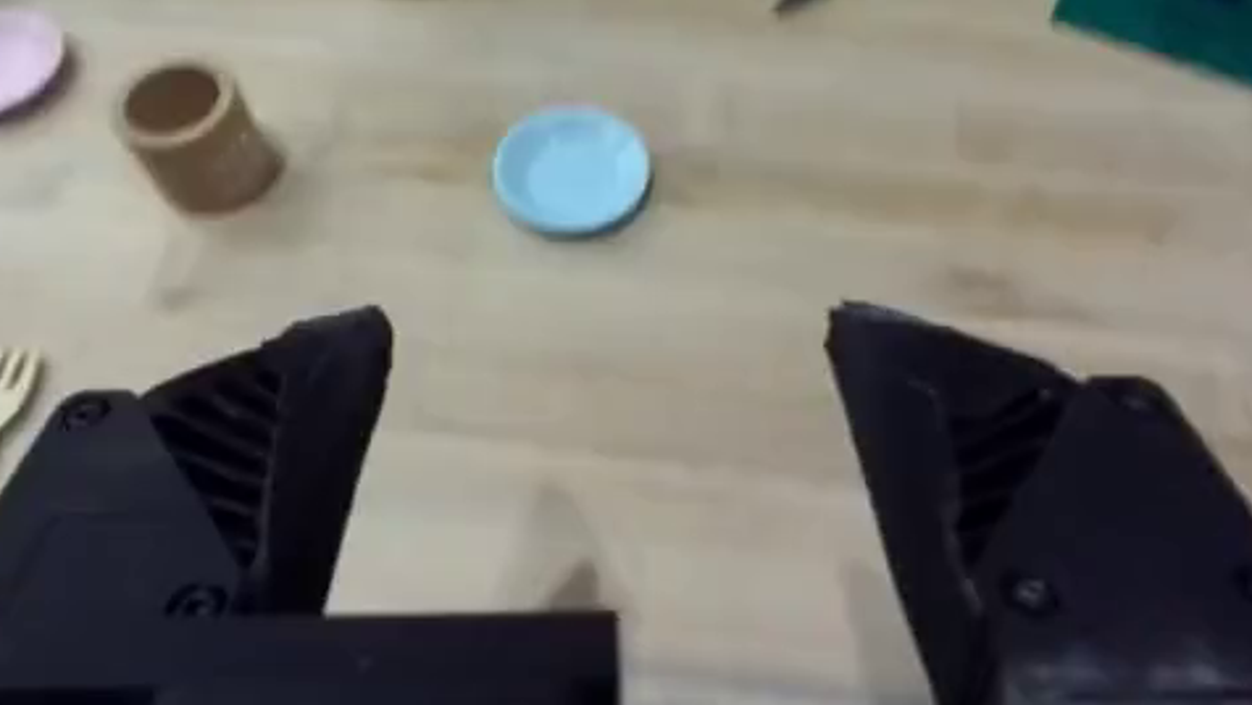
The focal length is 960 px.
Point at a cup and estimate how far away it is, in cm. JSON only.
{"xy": [185, 127], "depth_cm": 48.2}
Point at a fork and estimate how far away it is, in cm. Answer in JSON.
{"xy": [3, 382], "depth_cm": 43.6}
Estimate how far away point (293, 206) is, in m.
0.488
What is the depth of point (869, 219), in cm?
48.1
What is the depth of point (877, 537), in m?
0.396
